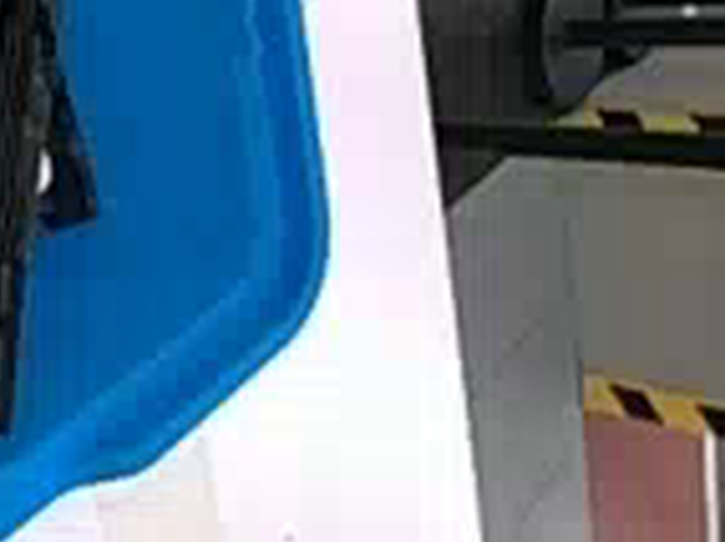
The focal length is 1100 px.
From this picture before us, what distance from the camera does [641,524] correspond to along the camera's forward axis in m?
3.279

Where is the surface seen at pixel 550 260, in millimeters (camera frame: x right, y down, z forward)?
(388, -28, 2527)

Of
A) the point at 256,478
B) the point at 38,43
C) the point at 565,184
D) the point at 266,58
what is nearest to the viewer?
the point at 38,43

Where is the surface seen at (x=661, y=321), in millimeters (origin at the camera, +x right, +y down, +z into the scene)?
(620, 100, 2575)

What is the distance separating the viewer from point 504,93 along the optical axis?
229.0 centimetres

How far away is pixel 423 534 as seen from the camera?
48.5 centimetres

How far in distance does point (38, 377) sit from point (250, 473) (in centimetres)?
16.8

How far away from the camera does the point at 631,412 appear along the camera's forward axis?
271.8cm

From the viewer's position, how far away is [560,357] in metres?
2.649

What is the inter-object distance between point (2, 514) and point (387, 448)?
266 mm

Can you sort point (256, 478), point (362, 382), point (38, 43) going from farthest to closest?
point (362, 382)
point (256, 478)
point (38, 43)

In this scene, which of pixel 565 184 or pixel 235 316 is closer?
pixel 235 316

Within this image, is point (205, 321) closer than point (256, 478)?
Yes

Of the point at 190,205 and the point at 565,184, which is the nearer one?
the point at 190,205

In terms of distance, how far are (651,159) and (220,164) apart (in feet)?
4.622

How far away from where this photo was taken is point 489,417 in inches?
94.12

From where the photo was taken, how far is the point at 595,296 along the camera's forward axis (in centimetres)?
263.7

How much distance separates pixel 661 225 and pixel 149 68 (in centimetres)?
232.6

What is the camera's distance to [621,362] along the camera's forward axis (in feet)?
8.782

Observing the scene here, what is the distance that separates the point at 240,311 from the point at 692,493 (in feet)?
11.709

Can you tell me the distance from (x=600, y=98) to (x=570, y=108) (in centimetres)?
10.4

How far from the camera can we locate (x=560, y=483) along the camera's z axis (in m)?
2.745

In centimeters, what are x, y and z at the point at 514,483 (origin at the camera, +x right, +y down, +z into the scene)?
(30.5, 44.9, 253.0)
